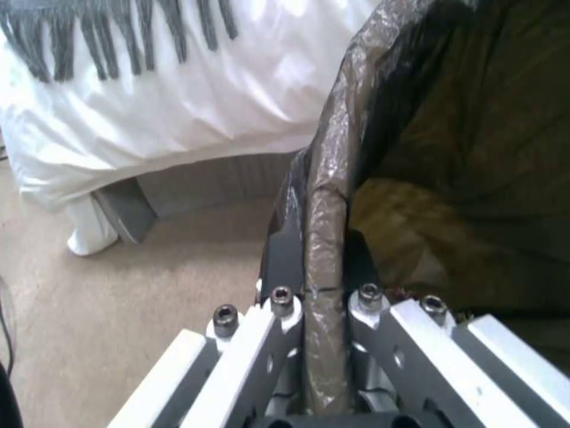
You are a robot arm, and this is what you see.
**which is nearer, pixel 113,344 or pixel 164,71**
Pixel 164,71.

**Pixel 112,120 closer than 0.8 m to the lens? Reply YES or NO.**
YES.

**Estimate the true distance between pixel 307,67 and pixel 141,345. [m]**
0.578 m.

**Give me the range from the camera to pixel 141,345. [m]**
0.659 m.

